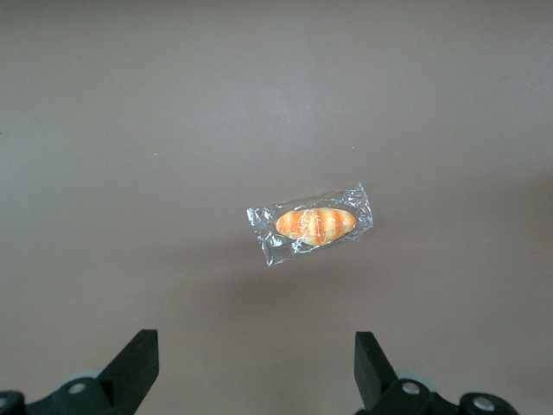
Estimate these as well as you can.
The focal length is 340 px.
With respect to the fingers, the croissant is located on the right.
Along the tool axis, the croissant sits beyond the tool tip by 38.7 centimetres.
